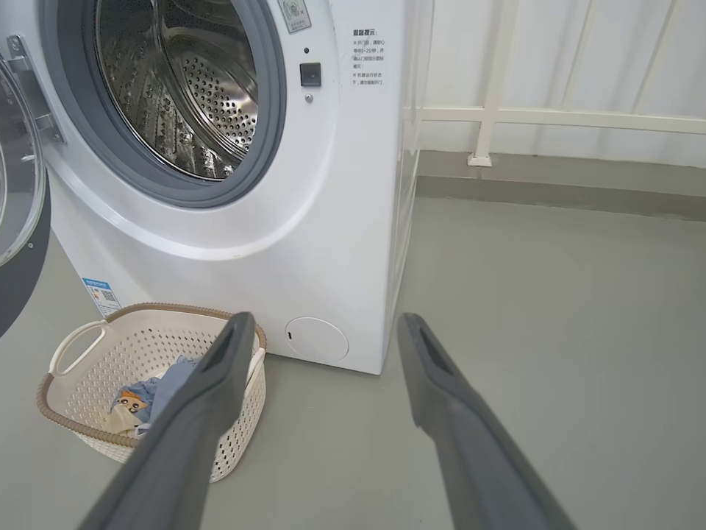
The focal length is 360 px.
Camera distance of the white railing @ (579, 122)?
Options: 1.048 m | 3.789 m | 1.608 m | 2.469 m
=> 1.048 m
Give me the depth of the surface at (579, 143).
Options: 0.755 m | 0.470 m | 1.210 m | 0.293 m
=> 1.210 m
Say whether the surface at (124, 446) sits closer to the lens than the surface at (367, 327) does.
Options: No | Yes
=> Yes
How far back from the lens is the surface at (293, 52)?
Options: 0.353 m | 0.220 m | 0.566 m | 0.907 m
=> 0.353 m
